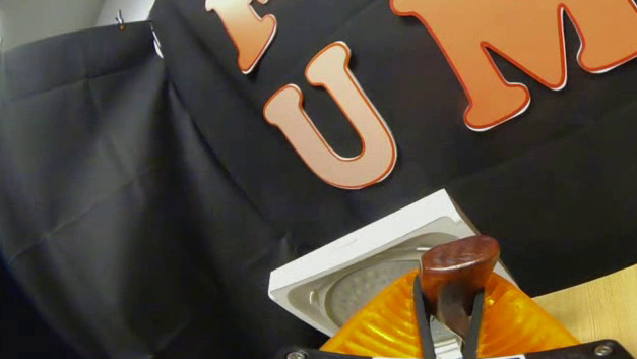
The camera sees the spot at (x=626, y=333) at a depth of 0.268 metres.
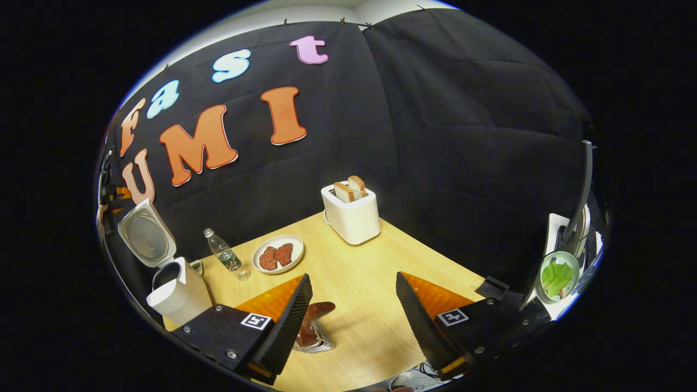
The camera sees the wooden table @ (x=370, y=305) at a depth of 0.311 metres.
